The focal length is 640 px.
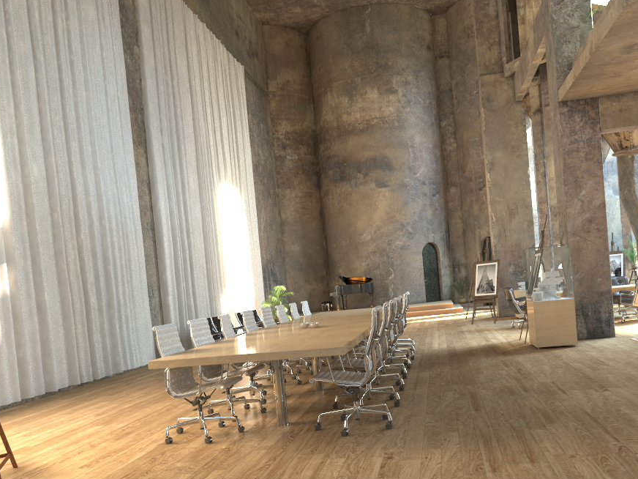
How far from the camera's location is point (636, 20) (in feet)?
24.4

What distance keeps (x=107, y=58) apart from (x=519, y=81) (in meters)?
9.82

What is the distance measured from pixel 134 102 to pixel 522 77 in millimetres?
9077

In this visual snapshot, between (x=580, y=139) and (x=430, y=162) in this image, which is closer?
(x=580, y=139)

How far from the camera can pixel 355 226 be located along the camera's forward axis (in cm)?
2486

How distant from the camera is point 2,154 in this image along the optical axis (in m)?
8.97

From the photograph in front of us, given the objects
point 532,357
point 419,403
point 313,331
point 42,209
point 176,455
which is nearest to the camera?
point 176,455

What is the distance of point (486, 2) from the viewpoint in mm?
17940

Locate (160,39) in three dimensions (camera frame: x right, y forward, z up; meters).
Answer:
(-3.56, 15.20, 4.46)

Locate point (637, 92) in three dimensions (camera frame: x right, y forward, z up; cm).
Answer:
(502, 1042, 229)

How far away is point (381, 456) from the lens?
4.36m

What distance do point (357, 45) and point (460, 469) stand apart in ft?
75.0

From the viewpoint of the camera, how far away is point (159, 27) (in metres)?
15.3

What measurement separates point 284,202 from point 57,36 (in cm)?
1508

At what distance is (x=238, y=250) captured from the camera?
62.7 feet

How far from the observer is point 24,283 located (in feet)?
29.7

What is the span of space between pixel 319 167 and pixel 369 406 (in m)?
21.8

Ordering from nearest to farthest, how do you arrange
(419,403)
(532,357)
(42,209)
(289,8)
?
(419,403) < (532,357) < (42,209) < (289,8)

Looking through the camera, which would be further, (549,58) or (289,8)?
(289,8)

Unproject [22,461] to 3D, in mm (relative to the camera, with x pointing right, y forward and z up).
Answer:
(-2494, 5253, -1858)

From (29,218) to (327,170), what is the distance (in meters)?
17.3

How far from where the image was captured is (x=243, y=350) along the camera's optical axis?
531cm

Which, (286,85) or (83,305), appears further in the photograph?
(286,85)
